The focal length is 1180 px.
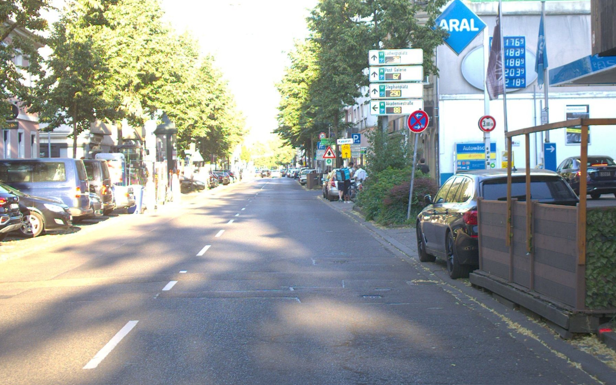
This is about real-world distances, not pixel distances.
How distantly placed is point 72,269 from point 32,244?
702 cm

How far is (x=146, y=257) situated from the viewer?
21345mm

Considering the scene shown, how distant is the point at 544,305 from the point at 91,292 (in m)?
6.42

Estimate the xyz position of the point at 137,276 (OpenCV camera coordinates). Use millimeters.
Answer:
(-2494, 1221, 17267)

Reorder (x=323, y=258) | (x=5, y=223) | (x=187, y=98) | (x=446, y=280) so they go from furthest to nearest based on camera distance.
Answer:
(x=187, y=98), (x=5, y=223), (x=323, y=258), (x=446, y=280)

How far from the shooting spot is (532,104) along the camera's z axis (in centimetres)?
5221

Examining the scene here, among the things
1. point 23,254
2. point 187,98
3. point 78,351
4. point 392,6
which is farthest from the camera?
point 187,98

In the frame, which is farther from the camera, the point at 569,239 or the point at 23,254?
the point at 23,254

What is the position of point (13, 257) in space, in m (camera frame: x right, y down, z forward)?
(-5.57, 1.23, 22.33)

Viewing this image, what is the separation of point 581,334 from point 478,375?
5.39 ft

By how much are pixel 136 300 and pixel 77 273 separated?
4.57m

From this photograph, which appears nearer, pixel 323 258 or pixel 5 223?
pixel 323 258

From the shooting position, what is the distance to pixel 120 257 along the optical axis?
21310 mm

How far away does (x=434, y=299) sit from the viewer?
14.0 m

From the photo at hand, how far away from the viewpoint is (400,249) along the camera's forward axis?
22808 mm

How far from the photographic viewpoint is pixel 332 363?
928cm

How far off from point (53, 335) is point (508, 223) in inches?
218

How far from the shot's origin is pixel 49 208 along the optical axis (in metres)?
29.0

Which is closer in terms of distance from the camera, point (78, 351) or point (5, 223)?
point (78, 351)

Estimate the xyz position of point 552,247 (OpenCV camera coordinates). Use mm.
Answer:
(2406, 538, 11612)

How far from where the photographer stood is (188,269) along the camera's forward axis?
18.3 m

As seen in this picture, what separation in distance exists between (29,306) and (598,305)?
6.77m

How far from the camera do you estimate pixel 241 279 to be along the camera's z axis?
16.6 meters
